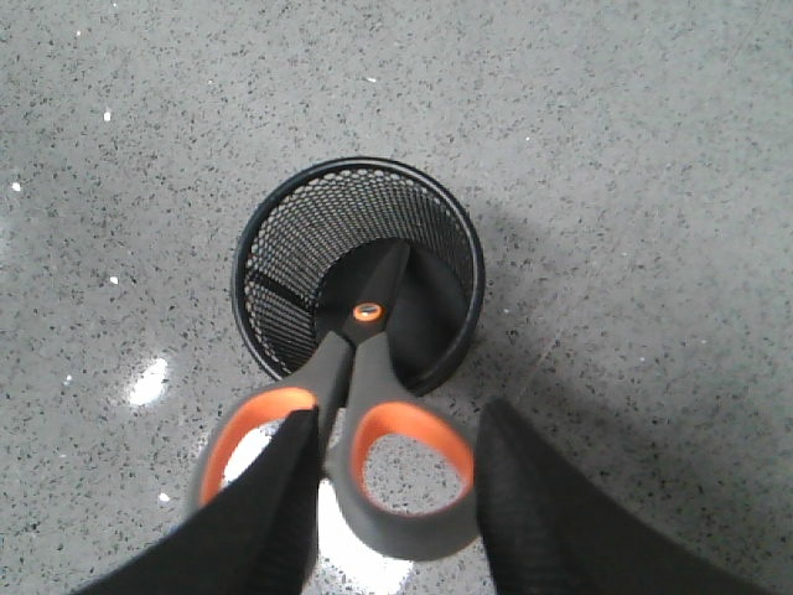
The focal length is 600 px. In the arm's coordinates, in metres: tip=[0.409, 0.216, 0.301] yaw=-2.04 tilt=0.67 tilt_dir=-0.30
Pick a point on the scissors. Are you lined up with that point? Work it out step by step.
Scissors: at (348, 372)
Where the gripper would land, going straight down: (411, 451)
Gap right in the image ≈ -0.017 m
Gap up in the image ≈ 0.020 m
Image right, in the arm's axes = (cos(yaw), sin(yaw)) = (cos(-2.04), sin(-2.04)) = (-0.452, -0.892)
Image up, in the arm's axes = (-sin(yaw), cos(yaw)) = (0.892, -0.452)
Move = gap right × image right + gap up × image up = -0.017 × (-0.452, -0.892) + 0.020 × (0.892, -0.452) = (0.026, 0.006) m
Goal = tip + move = (0.409, 0.216) + (0.026, 0.006) = (0.435, 0.222) m
Length of the move = √(0.026² + 0.006²) = 0.027 m
Lined up (within 0.02 m)? 0.027 ≥ 0.02, so no
